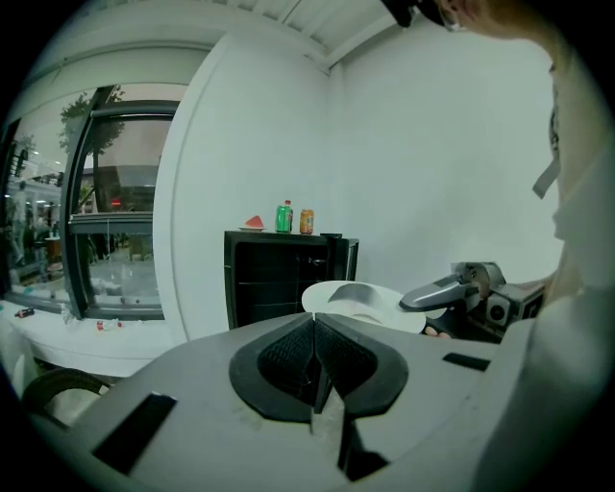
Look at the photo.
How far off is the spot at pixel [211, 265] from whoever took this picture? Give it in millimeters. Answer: 647
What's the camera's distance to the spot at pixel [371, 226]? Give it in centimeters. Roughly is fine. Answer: 77
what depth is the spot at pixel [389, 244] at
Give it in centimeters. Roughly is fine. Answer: 69
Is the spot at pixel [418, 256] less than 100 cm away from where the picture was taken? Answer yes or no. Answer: Yes
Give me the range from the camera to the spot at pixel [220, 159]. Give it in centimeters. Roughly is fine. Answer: 60
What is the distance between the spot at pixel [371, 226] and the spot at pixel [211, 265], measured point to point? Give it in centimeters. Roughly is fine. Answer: 87
